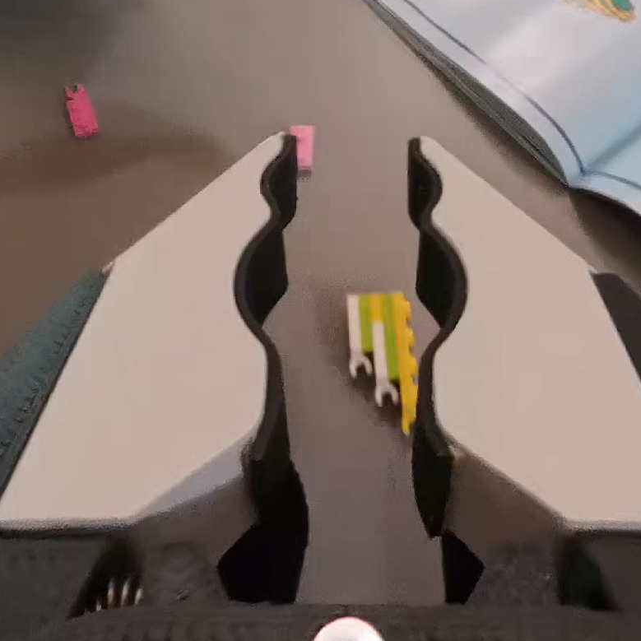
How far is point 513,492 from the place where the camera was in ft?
0.228

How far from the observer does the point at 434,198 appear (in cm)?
11.2

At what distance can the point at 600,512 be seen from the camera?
0.067 meters

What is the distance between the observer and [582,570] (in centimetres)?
6.7

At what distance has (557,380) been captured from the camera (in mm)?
79

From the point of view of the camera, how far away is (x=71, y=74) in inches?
9.39
